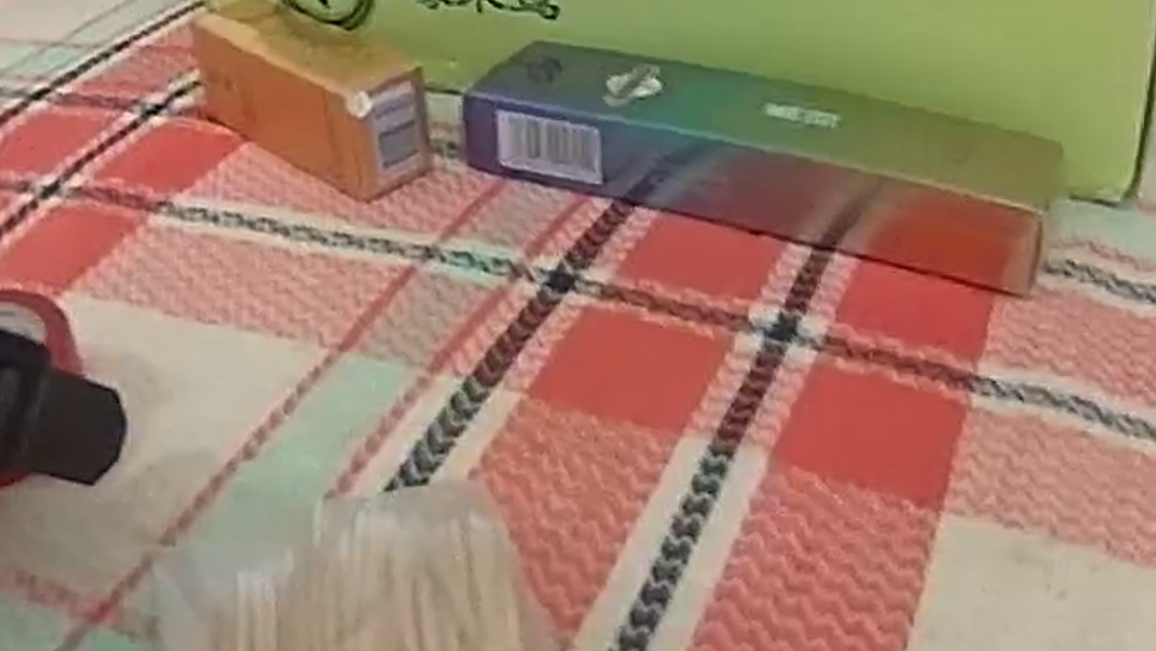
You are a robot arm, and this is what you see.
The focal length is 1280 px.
**Question:** Should someone behind the camera, looking the same way, grab the brown box at (337, 107) with their left or right hand if they want to reach across their body?
**Answer:** right

**Question:** Taking x to grow rightward, would the offset dx = x_centre - x_object for the brown box at (337, 107) be positive or negative?
**Answer:** positive

